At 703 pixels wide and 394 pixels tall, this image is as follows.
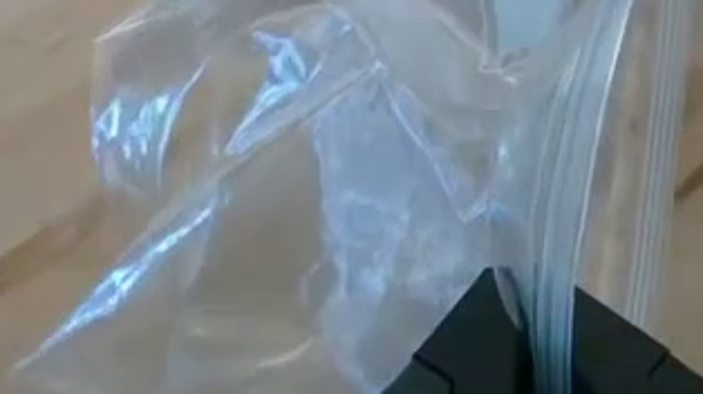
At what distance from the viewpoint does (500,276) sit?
3.80 inches

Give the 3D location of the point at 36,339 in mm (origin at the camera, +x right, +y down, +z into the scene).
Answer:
(-81, 37, 201)

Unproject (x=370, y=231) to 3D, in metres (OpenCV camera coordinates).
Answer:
(0.006, 0.009, 0.192)

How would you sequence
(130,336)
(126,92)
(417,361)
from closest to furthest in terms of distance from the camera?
(417,361), (130,336), (126,92)

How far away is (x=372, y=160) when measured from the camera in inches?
7.89

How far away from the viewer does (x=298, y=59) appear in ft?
0.734

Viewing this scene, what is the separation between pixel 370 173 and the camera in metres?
0.199

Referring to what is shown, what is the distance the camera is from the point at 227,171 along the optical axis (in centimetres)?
21.0

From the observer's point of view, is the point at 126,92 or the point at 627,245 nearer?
the point at 627,245

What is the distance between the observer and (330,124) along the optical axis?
20.8cm

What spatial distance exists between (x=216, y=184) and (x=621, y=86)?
4.70 inches

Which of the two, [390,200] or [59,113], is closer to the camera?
[390,200]

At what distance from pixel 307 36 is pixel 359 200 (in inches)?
2.41

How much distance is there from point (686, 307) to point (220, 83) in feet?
0.486

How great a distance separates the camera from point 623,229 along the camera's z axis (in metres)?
0.185

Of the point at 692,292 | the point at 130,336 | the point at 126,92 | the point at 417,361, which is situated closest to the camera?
the point at 417,361

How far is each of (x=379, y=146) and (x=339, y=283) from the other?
1.55 inches

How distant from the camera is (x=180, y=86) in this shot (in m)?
0.230

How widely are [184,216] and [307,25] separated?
7.1 centimetres

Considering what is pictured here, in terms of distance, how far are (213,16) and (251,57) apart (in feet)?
0.076

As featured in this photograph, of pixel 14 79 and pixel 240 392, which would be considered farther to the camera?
pixel 14 79

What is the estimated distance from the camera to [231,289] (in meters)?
0.196

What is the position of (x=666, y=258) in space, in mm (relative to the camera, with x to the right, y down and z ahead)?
(81, 16, 179)
